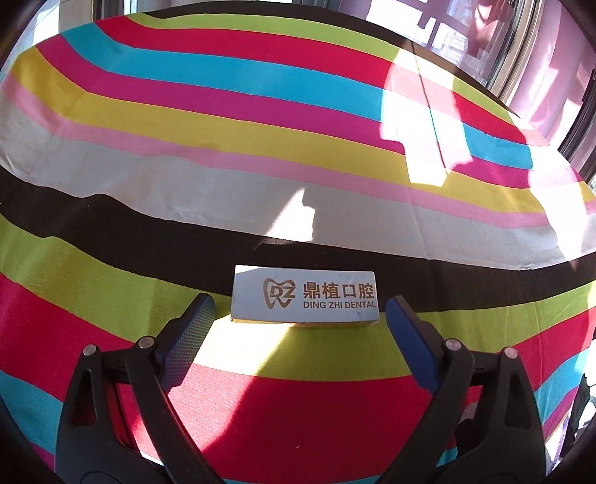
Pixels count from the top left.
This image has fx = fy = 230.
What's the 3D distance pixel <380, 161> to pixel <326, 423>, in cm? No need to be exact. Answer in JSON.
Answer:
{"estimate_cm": 22}
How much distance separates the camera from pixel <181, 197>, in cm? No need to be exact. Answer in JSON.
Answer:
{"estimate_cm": 15}
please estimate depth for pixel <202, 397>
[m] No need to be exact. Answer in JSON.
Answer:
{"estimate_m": 0.09}
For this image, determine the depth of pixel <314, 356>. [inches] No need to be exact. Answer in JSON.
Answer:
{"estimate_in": 4}
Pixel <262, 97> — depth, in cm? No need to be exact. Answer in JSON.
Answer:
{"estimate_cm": 22}
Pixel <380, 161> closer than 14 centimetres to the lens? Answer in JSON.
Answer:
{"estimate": false}
